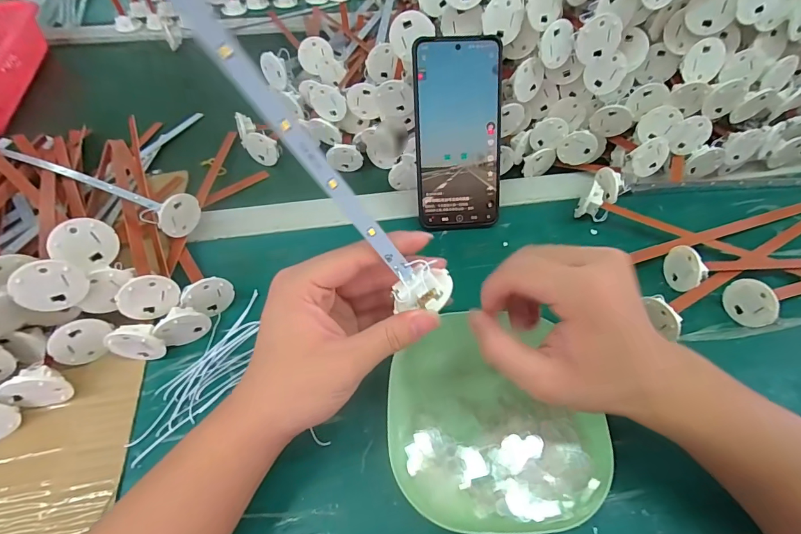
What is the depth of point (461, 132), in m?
0.362
